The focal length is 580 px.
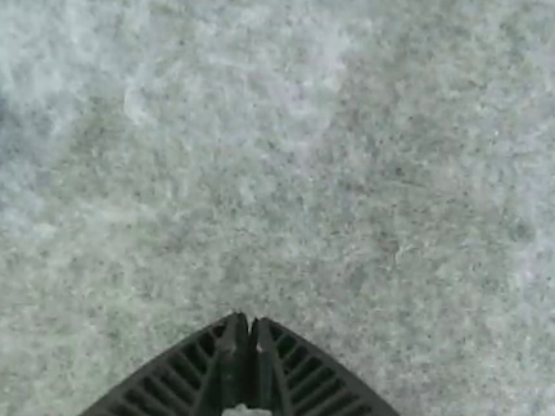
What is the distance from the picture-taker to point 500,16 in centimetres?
16.2

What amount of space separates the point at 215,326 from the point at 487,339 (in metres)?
0.075

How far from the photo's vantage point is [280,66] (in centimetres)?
14.9

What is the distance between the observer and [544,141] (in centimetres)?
16.0

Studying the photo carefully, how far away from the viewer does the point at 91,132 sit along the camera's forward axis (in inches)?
5.46

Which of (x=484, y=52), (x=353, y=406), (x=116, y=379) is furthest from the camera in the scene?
(x=484, y=52)

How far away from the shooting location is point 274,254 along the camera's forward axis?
0.143 metres

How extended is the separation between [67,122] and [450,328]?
0.108m

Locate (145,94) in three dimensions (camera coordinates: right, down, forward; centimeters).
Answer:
(-3.2, -2.7, 14.2)

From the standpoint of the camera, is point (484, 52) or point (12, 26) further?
point (484, 52)

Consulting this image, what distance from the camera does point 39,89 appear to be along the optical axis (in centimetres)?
13.8

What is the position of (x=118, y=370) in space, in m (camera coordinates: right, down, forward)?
(-0.037, 0.038, 0.133)

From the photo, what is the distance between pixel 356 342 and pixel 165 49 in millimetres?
86

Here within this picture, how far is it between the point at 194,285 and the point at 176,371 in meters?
0.031

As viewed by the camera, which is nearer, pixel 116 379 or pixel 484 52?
pixel 116 379

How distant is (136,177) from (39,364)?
0.048 meters

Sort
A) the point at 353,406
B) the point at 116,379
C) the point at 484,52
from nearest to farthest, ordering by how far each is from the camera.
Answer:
the point at 353,406 → the point at 116,379 → the point at 484,52

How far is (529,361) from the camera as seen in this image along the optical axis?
152mm

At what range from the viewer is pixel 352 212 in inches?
5.84

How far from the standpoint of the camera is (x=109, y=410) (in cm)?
9.4

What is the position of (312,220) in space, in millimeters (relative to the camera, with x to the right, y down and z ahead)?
(9, 3, 146)

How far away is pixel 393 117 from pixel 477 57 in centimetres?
2.9

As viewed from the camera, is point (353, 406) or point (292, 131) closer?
point (353, 406)
